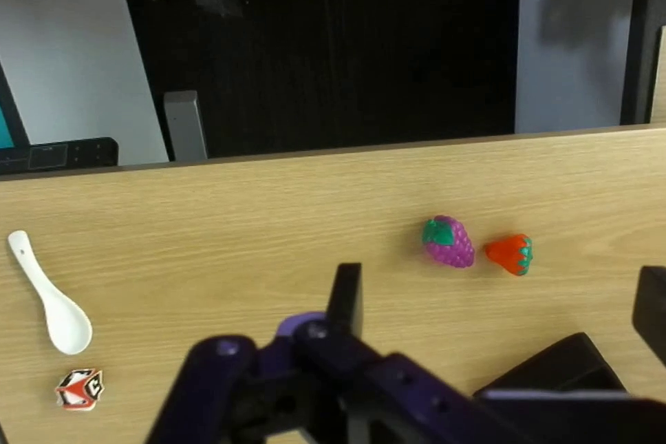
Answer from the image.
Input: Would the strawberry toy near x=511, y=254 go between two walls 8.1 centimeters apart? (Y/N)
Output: Y
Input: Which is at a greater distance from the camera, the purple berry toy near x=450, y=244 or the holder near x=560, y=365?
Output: The holder, by depth.
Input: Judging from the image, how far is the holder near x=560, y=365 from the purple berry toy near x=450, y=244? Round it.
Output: 23 centimeters or so.
